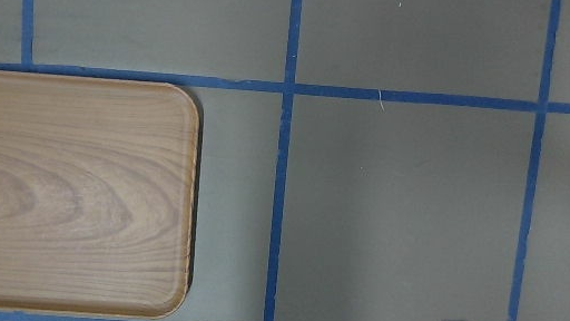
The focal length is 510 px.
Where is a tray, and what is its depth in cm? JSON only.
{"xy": [36, 195], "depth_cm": 48.7}
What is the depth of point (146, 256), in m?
0.495
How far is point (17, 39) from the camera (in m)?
0.472
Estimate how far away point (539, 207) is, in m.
0.502
